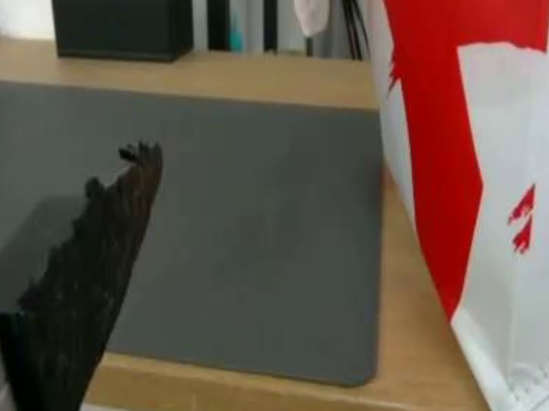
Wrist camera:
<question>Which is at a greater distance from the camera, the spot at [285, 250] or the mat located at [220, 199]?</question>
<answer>mat located at [220, 199]</answer>
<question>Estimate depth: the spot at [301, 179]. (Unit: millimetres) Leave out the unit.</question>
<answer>458</answer>
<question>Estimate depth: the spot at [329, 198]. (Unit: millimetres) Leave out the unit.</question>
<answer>426</answer>
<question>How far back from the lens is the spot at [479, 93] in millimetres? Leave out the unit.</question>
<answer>203</answer>
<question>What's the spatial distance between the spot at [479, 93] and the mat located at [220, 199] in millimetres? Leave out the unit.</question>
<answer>263</answer>
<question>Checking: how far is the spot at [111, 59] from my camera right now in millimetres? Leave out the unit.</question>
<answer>827</answer>
